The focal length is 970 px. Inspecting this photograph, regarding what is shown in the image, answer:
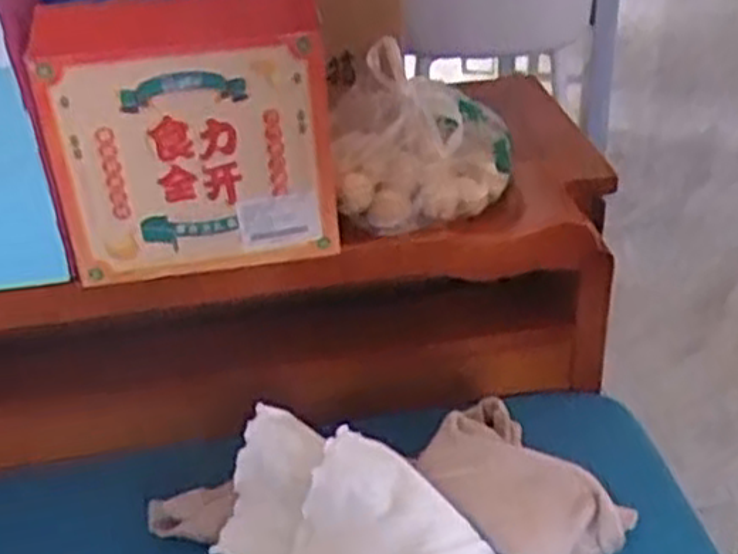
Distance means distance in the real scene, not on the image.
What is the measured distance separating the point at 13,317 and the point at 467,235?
0.419 metres

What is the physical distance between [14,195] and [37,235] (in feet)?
0.132

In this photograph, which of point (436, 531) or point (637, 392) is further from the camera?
point (637, 392)

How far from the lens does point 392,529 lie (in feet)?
2.441

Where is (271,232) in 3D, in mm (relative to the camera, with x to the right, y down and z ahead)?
(-85, -39, 859)

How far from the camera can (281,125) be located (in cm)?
80.9

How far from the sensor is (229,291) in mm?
894

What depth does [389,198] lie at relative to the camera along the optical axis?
90.0 centimetres

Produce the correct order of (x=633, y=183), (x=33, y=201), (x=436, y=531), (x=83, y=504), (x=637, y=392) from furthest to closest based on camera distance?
(x=633, y=183), (x=637, y=392), (x=83, y=504), (x=33, y=201), (x=436, y=531)

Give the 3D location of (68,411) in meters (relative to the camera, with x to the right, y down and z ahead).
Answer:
(-0.279, 0.125, 0.927)

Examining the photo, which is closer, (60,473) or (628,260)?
(60,473)

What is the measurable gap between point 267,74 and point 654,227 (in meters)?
1.524

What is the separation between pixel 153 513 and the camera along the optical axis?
85.2 centimetres

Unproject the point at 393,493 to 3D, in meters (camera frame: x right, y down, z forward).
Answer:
(0.020, 0.171, 0.764)

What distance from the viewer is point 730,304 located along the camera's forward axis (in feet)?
5.909

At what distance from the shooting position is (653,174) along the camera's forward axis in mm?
2330

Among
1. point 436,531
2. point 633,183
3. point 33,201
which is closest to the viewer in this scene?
point 436,531

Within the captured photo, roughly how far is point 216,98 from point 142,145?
74mm

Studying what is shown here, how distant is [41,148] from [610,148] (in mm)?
1753

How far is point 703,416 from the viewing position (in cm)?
156.9

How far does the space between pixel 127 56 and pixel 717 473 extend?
3.545ft

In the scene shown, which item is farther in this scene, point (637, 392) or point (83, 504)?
point (637, 392)

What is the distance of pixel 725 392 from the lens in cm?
158.0
